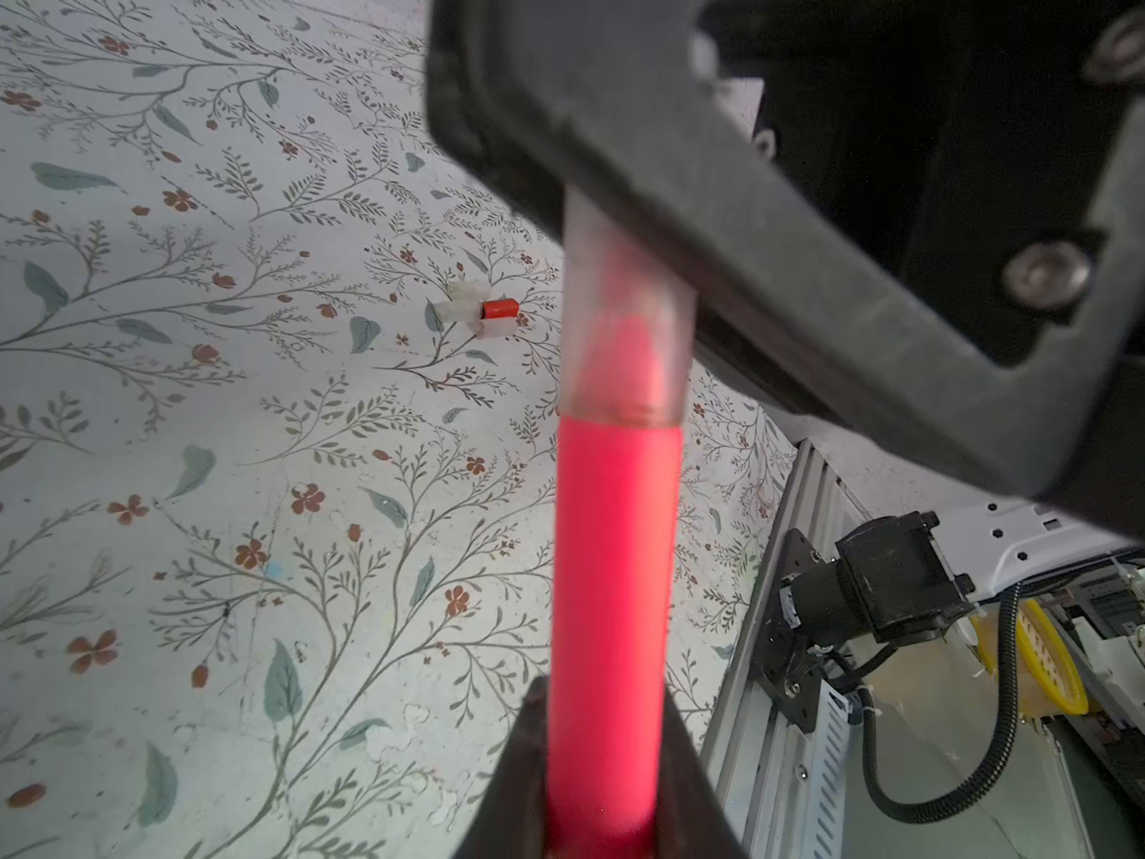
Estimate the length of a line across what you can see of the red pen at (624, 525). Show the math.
Physical size ≈ 1.4 cm
Opposite edges: (556, 523), (675, 527)
Apparent size = √((675 − 556)² + (527 − 523)²) = 119 px
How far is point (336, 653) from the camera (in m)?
0.232
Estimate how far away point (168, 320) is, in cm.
26.1
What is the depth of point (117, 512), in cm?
20.9
